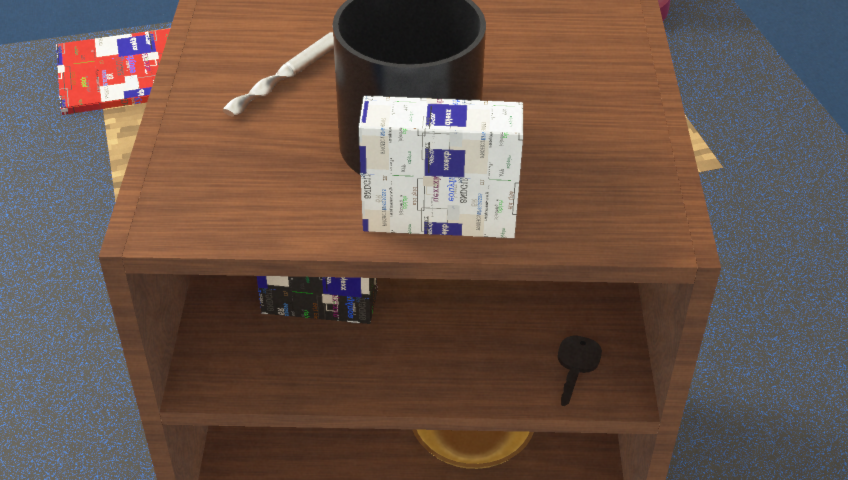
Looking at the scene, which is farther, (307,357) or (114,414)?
(114,414)

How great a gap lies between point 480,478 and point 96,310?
489 millimetres

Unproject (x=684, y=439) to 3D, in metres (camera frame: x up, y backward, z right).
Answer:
(-0.178, -1.034, 0.233)

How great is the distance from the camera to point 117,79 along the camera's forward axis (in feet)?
4.60

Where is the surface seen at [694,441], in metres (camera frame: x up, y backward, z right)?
(-0.180, -1.033, 0.241)

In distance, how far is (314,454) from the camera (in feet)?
2.77

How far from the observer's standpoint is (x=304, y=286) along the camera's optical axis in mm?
740

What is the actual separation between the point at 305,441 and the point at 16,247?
508 millimetres

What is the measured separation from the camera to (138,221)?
2.077ft

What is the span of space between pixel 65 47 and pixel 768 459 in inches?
38.17

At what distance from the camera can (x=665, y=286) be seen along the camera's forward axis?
2.276 ft

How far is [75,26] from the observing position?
2969mm

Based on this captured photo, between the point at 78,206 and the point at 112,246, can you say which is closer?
the point at 112,246

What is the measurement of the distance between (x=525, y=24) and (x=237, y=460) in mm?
372

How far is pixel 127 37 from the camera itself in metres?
1.47

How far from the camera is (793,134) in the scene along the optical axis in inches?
53.21
